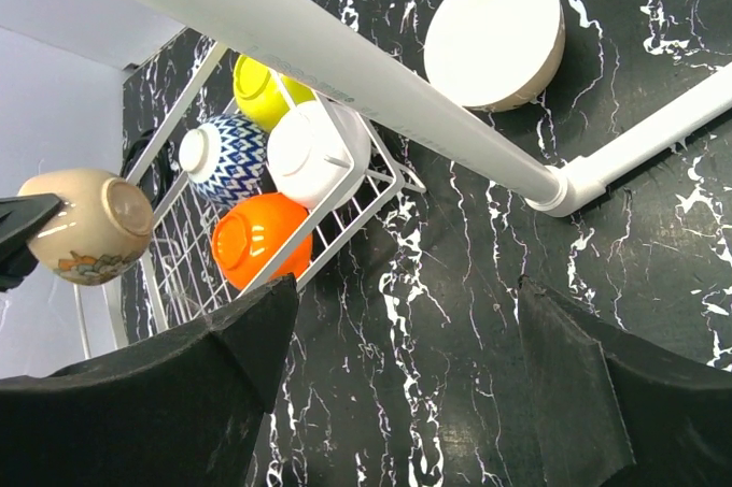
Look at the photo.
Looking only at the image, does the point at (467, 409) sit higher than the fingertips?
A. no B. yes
A. no
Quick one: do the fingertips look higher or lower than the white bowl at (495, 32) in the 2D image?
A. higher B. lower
B. lower
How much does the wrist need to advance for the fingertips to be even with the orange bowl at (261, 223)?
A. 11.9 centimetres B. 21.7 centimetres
B. 21.7 centimetres
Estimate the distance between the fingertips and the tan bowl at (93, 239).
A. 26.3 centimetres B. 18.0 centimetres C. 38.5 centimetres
C. 38.5 centimetres
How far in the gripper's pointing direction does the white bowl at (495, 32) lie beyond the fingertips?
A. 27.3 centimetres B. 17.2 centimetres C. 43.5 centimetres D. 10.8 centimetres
A. 27.3 centimetres
